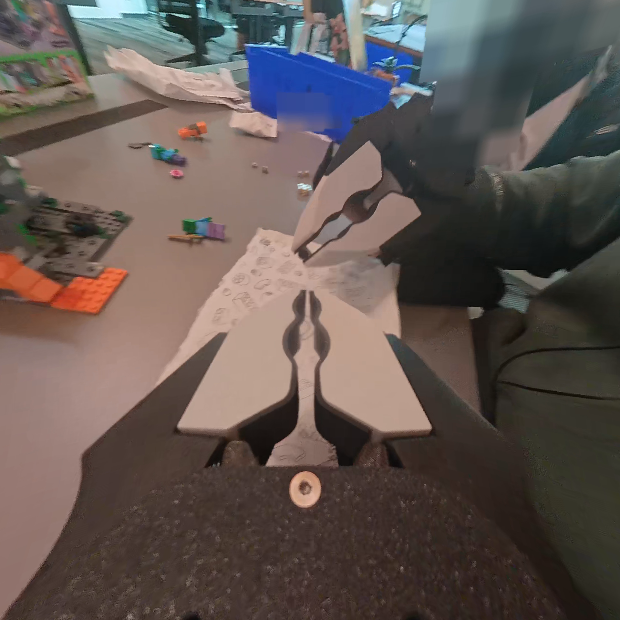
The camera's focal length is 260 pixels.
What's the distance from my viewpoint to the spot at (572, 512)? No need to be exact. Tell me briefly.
It's roughly 13 centimetres from the lens.
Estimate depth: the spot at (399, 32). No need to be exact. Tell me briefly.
Somewhere near 266 centimetres.
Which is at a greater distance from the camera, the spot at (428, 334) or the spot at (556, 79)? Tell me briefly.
The spot at (428, 334) is the farther one.
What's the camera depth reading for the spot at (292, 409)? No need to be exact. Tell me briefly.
That's 7 centimetres.
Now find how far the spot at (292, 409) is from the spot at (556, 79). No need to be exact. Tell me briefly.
roughly 18 centimetres
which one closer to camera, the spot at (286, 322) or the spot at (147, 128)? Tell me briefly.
It's the spot at (286, 322).
